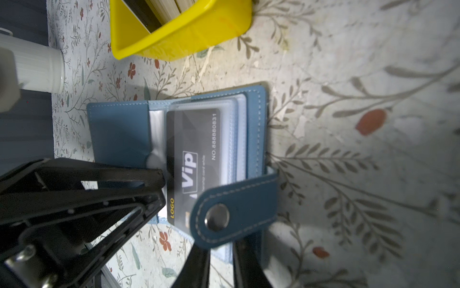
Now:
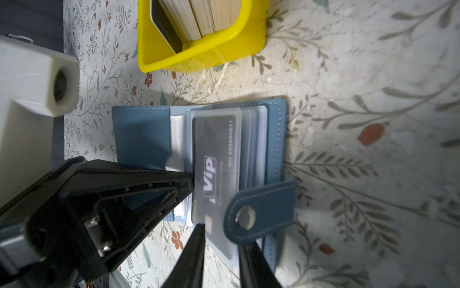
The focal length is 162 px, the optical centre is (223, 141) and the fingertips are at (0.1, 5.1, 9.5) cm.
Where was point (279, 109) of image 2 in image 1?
[258, 97]
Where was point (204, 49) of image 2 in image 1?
[177, 26]
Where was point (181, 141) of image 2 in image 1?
[161, 137]
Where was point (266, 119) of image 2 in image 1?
[245, 108]
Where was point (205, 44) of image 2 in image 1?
[178, 20]
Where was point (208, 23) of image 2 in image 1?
[188, 2]
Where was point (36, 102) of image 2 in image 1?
out of view
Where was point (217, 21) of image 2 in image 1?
out of view
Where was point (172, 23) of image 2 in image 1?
[149, 3]
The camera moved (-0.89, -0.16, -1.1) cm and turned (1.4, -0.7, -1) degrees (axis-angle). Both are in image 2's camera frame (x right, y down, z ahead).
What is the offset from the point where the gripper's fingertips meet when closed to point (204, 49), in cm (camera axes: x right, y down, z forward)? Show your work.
Same point in image 1: (177, 26)
Lens distortion: small
With the camera's turn undone = (177, 26) rotated by (-1.4, 0.7, 1) degrees = (182, 31)
Shift in x = 182 - 204 = -22 px
Pixels from centre = 182 - 223 = -41 px
Depth = (focal length * move right - pixels from centre * move ahead) / shift = (162 * (-0.89) - (-41) * (-1.1)) / (-22) = (-144.18 - 45.1) / (-22) = -189.28 / (-22) = 8.6 cm
Right of the camera ≈ -1.0 cm
Down from the camera ≈ -4.6 cm
From the fingertips = (right, down, depth) - fingertips = (-1.0, -4.6, 8.6) - (0.1, 5.1, 9.5) = (-1.1, -9.7, -0.9) cm
Between the fingers? no
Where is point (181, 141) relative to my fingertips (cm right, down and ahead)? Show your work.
Same point in image 1: (161, 137)
Lens distortion: small
With the camera's turn undone = (161, 137) rotated by (-1.4, 0.7, 1) degrees = (163, 140)
Shift in x = 163 - 181 = -18 px
Pixels from centre = 163 - 223 = -60 px
Depth = (focal length * move right - pixels from centre * move ahead) / shift = (162 * (-0.89) - (-60) * (-1.1)) / (-18) = (-144.18 - 66) / (-18) = -210.18 / (-18) = 11.7 cm
Right of the camera = (x - centre x) * depth / focal length = (181 - 223) * 11.7 / 162 = -3.0 cm
Down from the camera = (y - centre y) * depth / focal length = (141 - 141) * 11.7 / 162 = 0.0 cm
From the fingertips = (right, down, depth) - fingertips = (-3.0, 0.0, 11.7) - (0.1, 5.1, 9.5) = (-3.1, -5.1, 2.2) cm
Between the fingers? no
